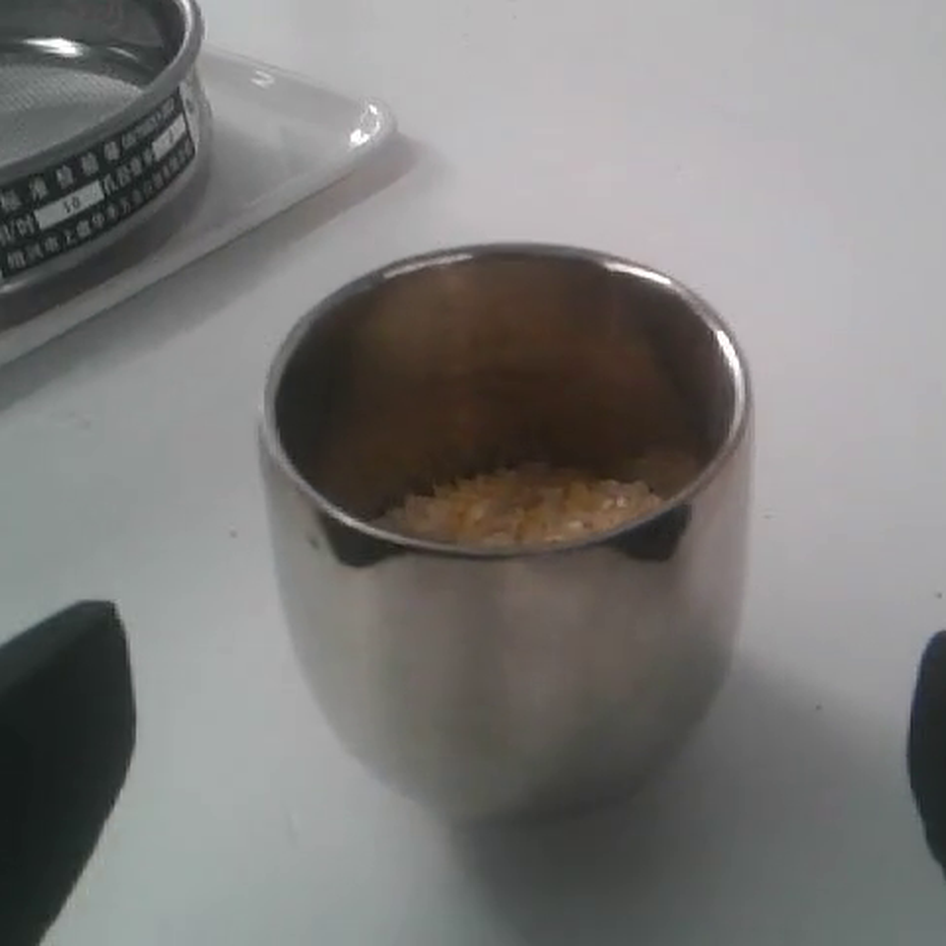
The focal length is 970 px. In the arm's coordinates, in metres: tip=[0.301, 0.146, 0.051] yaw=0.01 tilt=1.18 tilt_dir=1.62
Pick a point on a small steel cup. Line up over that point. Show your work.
Small steel cup: at (499, 680)
Spot straight below the gripper: (531, 733)
Offset right in the picture ≈ -0.003 m
Offset up in the picture ≈ 0.004 m
Picture right, in the arm's axes = (cos(yaw), sin(yaw)) = (cos(0.01), sin(0.01)) = (1.000, 0.010)
Picture up, in the arm's axes = (-sin(yaw), cos(yaw)) = (-0.010, 1.000)
Move = offset right · picture right + offset up · picture up = -0.003 · (1.000, 0.010) + 0.004 · (-0.010, 1.000) = (-0.003, 0.004) m
Target = tip + move = (0.301, 0.146) + (-0.003, 0.004) = (0.298, 0.150) m
Length of the move = √((-0.003)² + 0.004²) = 0.005 m
Lined up already (within 0.02 m)? 0.005 < 0.02, so yes
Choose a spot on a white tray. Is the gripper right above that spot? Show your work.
White tray: at (288, 136)
Spot straight below the gripper: (531, 733)
Offset right in the picture ≈ -0.095 m
Offset up in the picture ≈ 0.283 m
Picture right, in the arm's axes = (cos(yaw), sin(yaw)) = (cos(0.01), sin(0.01)) = (1.000, 0.010)
Picture up, in the arm's axes = (-sin(yaw), cos(yaw)) = (-0.010, 1.000)
Move = offset right · picture right + offset up · picture up = -0.095 · (1.000, 0.010) + 0.283 · (-0.010, 1.000) = (-0.098, 0.282) m
Target = tip + move = (0.301, 0.146) + (-0.098, 0.282) = (0.203, 0.428) m
Length of the move = √((-0.098)² + 0.282²) = 0.299 m
Lined up (within 0.02 m)? 0.299 ≥ 0.02, so no
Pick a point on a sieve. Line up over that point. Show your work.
Sieve: at (56, 119)
Spot straight below the gripper: (531, 733)
Offset right in the picture ≈ -0.184 m
Offset up in the picture ≈ 0.290 m
Picture right, in the arm's axes = (cos(yaw), sin(yaw)) = (cos(0.01), sin(0.01)) = (1.000, 0.010)
Picture up, in the arm's axes = (-sin(yaw), cos(yaw)) = (-0.010, 1.000)
Move = offset right · picture right + offset up · picture up = -0.184 · (1.000, 0.010) + 0.290 · (-0.010, 1.000) = (-0.187, 0.288) m
Target = tip + move = (0.301, 0.146) + (-0.187, 0.288) = (0.114, 0.434) m
Length of the move = √((-0.187)² + 0.288²) = 0.343 m
Lined up already (within 0.02 m)? 0.343 ≥ 0.02, so no
